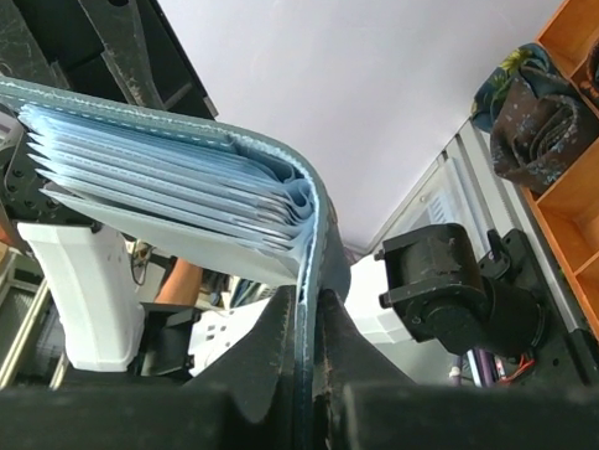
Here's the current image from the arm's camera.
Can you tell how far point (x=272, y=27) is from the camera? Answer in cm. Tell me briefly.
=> Looking through the camera, point (x=272, y=27) is about 61 cm away.
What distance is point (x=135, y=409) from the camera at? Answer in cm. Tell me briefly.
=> The depth of point (x=135, y=409) is 3 cm.
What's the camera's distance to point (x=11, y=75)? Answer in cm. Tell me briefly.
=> Along the camera's viewing axis, point (x=11, y=75) is 18 cm out.
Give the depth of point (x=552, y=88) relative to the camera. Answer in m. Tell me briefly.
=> From the lens, point (x=552, y=88) is about 0.45 m away.
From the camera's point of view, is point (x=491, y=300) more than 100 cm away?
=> no
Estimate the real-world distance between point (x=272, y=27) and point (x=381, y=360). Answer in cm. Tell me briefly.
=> Going straight from point (x=272, y=27) to point (x=381, y=360) covers 57 cm.
